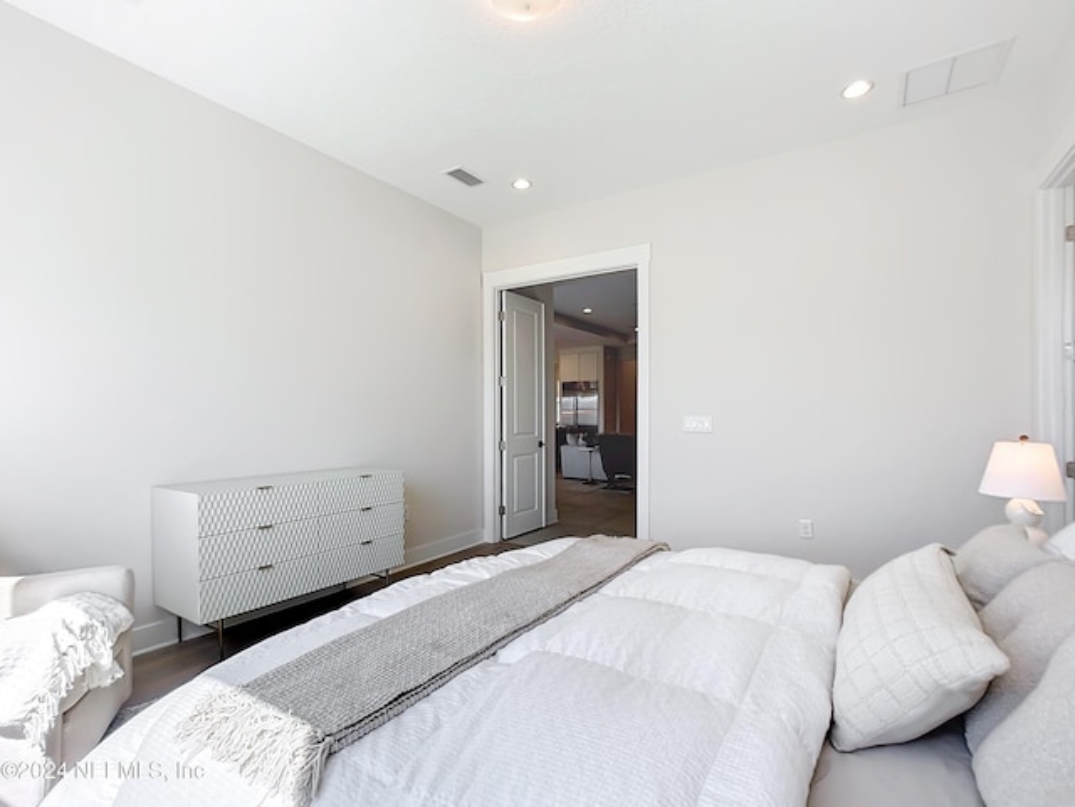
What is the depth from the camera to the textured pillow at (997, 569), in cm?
141.5
